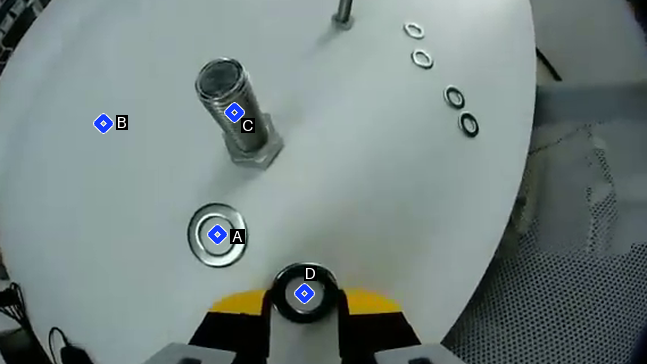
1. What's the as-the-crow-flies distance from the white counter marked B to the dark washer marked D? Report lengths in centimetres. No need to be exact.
roughly 20 cm
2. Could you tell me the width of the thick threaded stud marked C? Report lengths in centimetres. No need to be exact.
roughly 2 cm
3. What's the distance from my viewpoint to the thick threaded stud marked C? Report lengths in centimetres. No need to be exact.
roughly 8 cm
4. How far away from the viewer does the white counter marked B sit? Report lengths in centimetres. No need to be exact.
roughly 14 cm
